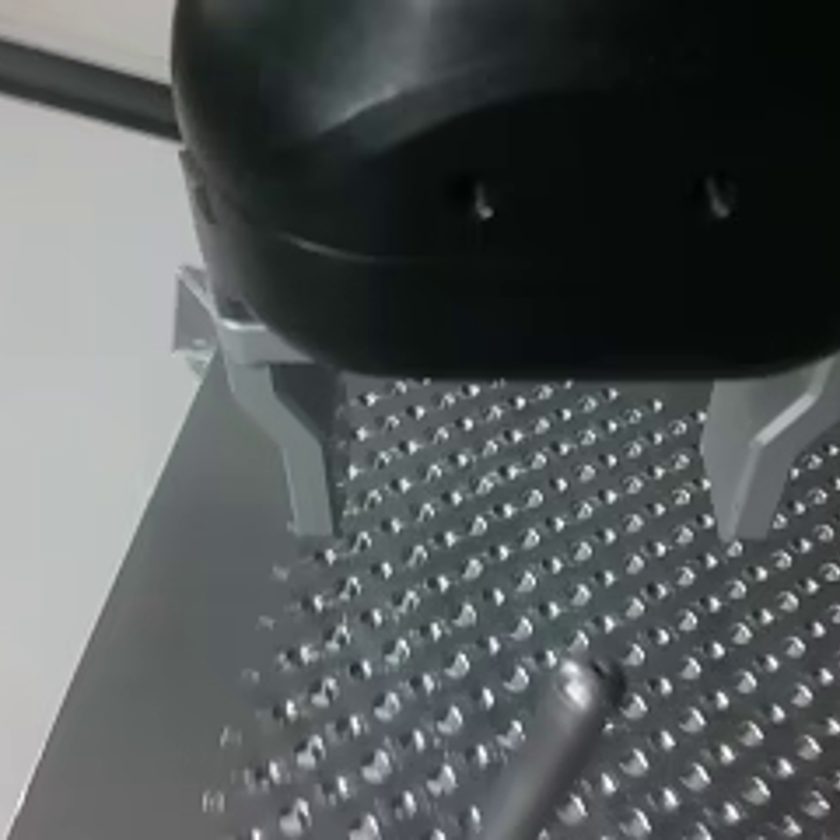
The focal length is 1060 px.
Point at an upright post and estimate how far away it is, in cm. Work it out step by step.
Position in the image: (558, 726)
Edges: (525, 739), (580, 769)
Size in pixels = √((580 − 525)² + (769 − 739)²) = 63 px
Real size ≈ 1.0 cm
Depth = focal length × real size ÷ size in pixels = 1060 × 1.0 ÷ 63 = 16.8 cm
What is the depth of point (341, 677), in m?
0.334
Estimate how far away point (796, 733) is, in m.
0.358
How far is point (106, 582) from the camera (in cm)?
34.4
